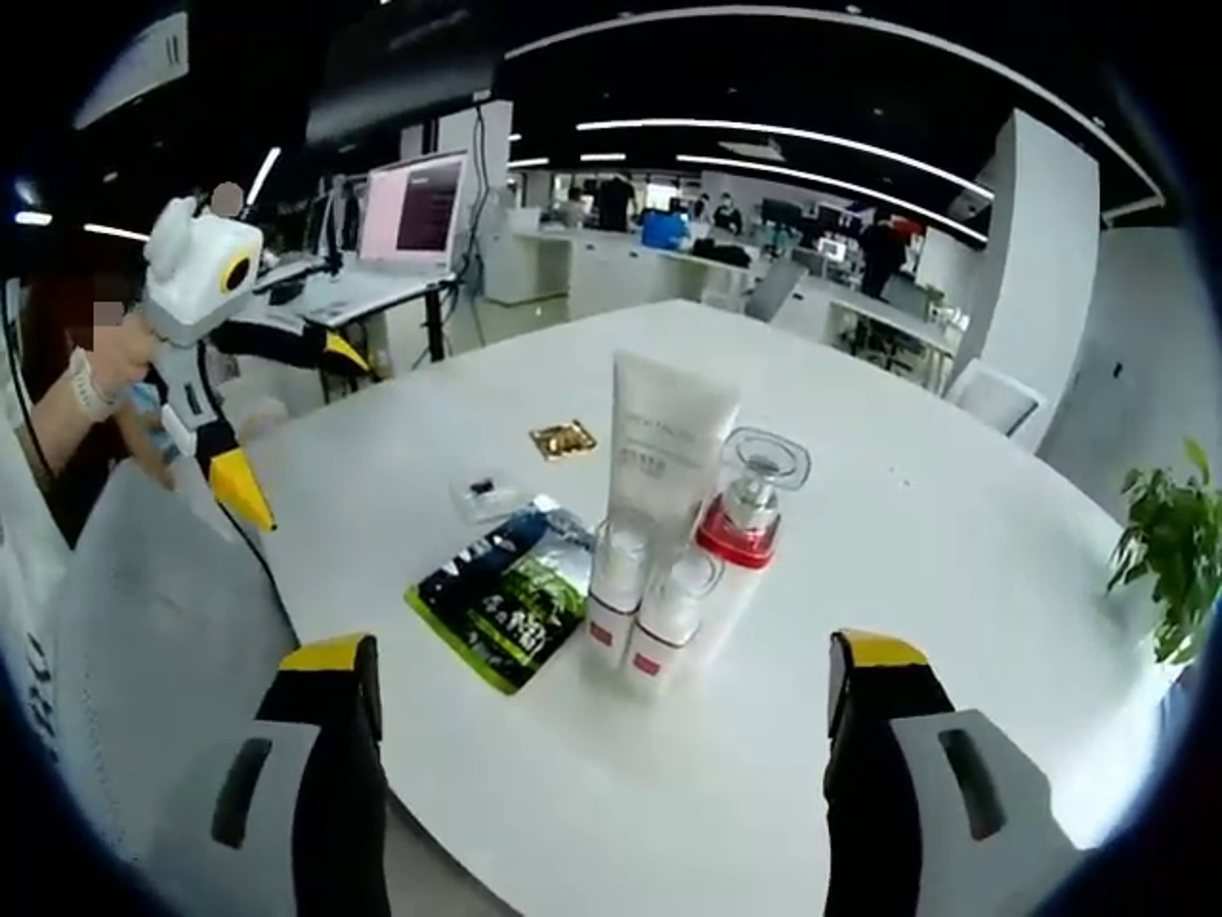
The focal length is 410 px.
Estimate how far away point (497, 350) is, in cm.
68.9
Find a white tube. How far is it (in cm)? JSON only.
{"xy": [676, 415], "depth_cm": 17.4}
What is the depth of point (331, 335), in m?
0.257
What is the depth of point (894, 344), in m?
2.652
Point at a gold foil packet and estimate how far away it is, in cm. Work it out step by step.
Location: (562, 440)
Endpoints: (536, 446), (590, 434)
Span in the image = sqrt((590 - 536)**2 + (446 - 434)**2) = 55 px
Physical span ~ 6.5 cm
Depth = focal length * physical span / span in the image = 410 * 6.5 / 55 = 48.5 cm
